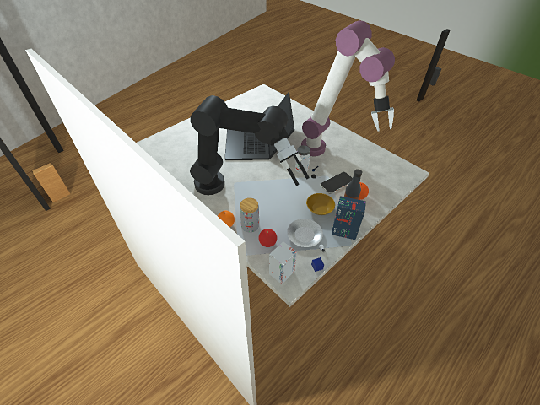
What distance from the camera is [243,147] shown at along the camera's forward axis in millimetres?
1736

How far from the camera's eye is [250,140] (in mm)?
1774

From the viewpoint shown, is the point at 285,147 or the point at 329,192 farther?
the point at 329,192

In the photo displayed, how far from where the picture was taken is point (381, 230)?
2.559 m

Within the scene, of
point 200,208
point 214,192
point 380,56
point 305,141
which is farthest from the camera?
point 305,141

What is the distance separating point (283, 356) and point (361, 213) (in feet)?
3.689

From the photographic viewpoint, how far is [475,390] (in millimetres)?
1822

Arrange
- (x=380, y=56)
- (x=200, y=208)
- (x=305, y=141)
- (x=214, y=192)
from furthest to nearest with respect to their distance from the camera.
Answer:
1. (x=305, y=141)
2. (x=214, y=192)
3. (x=380, y=56)
4. (x=200, y=208)

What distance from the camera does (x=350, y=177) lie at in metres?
1.594

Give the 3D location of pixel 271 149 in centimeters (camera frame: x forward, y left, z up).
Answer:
(169.4, -0.6, 26.8)

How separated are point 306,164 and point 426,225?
4.920ft

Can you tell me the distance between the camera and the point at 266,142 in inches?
52.31

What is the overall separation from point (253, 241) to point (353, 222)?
40.2cm

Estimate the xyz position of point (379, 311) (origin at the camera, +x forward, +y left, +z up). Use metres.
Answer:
(2.118, -0.694, -0.694)

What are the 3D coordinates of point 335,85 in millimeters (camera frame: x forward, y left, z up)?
(1409, -276, 493)

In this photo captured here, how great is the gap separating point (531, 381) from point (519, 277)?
70.7 centimetres

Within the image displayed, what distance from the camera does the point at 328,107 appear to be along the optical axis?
59.29 inches

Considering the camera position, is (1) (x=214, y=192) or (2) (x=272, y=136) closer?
(2) (x=272, y=136)

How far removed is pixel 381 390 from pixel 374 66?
1.648 m

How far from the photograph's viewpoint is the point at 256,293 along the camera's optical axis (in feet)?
7.199

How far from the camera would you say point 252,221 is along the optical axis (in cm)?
131.9

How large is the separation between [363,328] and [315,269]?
1035 millimetres
